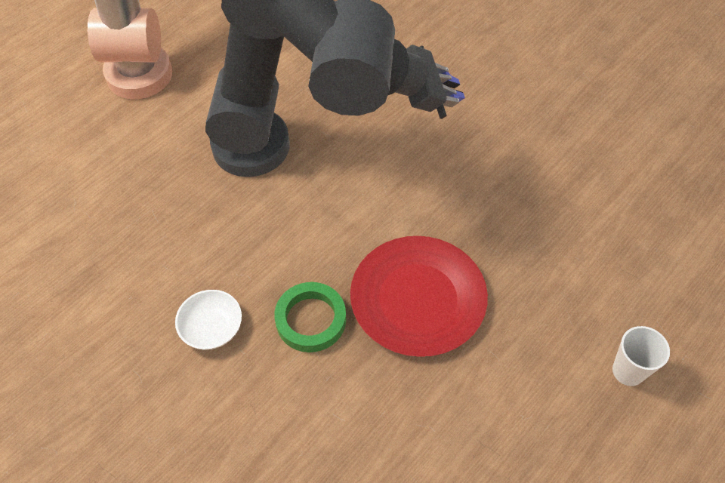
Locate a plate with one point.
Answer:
(418, 296)

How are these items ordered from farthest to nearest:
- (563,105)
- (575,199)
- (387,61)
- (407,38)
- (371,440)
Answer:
(407,38) → (563,105) → (575,199) → (371,440) → (387,61)

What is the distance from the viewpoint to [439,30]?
153.0 centimetres

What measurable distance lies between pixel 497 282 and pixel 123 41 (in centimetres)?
77.4

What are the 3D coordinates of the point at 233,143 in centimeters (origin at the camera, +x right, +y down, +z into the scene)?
(-21.6, -16.6, 127.3)

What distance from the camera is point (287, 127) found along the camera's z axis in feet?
4.444

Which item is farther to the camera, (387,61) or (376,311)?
(376,311)

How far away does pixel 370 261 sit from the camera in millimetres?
1220

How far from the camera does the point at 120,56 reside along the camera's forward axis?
1.364 m

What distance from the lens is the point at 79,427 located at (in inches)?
43.03

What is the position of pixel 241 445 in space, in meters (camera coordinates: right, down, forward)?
(-0.172, 0.290, 1.076)

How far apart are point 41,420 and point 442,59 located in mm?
958

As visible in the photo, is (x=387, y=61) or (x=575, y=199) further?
(x=575, y=199)

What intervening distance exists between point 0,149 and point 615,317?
1107mm

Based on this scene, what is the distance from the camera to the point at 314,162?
1351 mm

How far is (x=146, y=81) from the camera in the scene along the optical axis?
1.415 meters

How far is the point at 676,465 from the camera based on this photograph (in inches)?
41.53

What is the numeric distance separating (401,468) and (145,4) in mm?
1093
